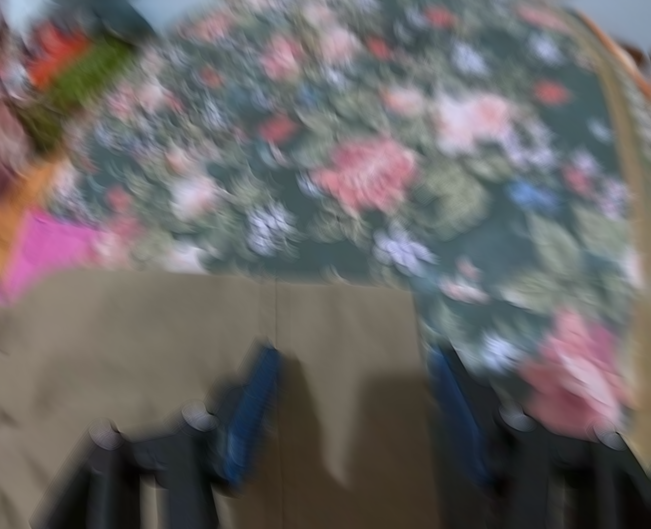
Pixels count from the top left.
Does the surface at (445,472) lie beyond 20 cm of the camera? no
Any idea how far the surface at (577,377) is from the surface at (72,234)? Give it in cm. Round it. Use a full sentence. The distance from the surface at (577,377) to the surface at (72,234) is 47 cm.
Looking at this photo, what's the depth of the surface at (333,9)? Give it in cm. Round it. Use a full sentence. In camera coordinates, the surface at (333,9) has a depth of 31 cm.
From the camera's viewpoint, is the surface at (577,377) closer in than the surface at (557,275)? yes
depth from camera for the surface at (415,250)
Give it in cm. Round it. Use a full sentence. From the viewpoint of this photo, the surface at (415,250) is 17 cm away.
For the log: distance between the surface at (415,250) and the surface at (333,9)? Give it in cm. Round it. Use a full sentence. The vector from the surface at (415,250) to the surface at (333,9) has a length of 33 cm.
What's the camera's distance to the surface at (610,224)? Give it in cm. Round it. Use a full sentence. In this image, the depth of the surface at (610,224) is roughly 13 cm.
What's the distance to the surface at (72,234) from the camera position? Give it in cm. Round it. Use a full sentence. The estimated depth of the surface at (72,234) from the camera is 32 cm.
